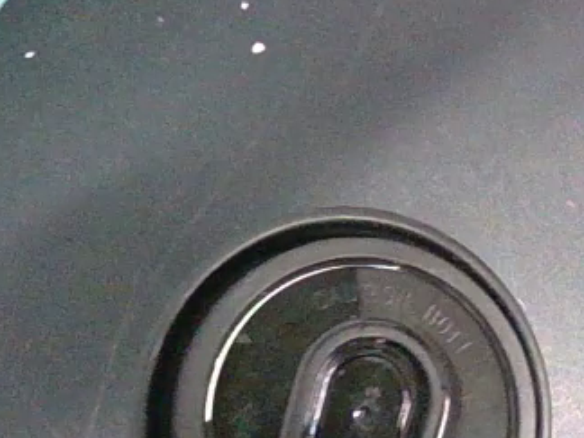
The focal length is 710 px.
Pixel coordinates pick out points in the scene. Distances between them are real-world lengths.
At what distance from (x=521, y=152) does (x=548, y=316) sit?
0.223 feet

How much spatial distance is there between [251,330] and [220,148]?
146mm

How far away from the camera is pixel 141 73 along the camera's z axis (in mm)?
276

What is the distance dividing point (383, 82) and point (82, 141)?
0.375 ft

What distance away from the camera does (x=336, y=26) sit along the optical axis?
0.29m

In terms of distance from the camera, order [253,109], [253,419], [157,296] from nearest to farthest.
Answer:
[253,419]
[157,296]
[253,109]

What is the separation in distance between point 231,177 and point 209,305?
0.13 m

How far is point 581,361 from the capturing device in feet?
0.87

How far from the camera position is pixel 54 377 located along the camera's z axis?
24.7 cm

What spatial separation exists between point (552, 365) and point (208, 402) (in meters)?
0.18

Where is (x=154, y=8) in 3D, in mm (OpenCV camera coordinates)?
(-50, -77, 283)

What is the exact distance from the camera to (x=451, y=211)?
0.902 feet

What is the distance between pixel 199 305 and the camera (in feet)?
0.47

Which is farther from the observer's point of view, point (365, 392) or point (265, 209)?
point (265, 209)

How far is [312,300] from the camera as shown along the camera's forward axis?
0.14 m

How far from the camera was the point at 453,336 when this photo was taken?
5.50 inches

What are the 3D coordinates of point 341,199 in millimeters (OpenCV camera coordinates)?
(19, -7, 272)

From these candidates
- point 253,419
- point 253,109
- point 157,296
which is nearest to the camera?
point 253,419

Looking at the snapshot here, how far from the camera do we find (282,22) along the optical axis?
0.29 metres

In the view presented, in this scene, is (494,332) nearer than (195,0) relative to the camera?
Yes

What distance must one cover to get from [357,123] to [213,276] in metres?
0.15

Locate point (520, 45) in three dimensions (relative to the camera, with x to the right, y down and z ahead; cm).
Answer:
(9.5, -7.2, 29.6)

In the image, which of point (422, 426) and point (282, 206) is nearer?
point (422, 426)
